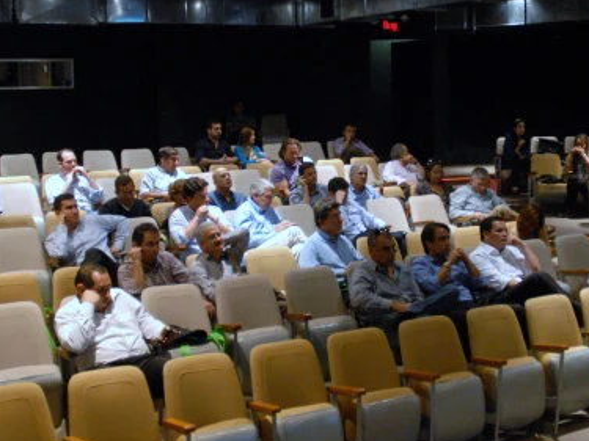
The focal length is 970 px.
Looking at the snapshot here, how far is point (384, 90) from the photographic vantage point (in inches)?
636

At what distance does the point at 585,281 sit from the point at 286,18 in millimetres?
9244

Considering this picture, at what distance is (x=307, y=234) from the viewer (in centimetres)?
813

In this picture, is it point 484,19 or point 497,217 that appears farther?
point 484,19

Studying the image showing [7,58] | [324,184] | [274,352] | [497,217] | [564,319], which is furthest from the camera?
[7,58]

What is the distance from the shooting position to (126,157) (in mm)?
12464

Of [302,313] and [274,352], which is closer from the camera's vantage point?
[274,352]

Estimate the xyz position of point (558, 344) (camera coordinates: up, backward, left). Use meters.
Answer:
(-0.72, -5.56, -1.54)

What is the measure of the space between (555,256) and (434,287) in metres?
1.78

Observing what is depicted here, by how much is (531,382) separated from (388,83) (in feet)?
37.5

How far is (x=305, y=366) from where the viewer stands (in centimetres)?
486

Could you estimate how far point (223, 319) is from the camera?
577cm

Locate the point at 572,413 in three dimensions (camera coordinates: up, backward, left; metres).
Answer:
(-1.15, -5.65, -1.65)

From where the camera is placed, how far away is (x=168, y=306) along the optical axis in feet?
18.6

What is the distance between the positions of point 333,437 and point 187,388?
0.72 meters

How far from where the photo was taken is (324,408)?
4591mm

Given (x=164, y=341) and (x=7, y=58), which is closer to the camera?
(x=164, y=341)

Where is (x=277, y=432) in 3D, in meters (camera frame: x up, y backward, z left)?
(-0.97, -4.45, 0.08)

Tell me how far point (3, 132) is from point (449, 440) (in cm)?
1085

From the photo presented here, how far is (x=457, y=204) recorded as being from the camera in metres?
9.30

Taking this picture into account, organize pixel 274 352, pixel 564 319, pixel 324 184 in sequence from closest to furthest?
1. pixel 274 352
2. pixel 564 319
3. pixel 324 184

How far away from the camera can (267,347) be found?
4.83m

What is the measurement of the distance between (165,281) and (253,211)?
1.78 m
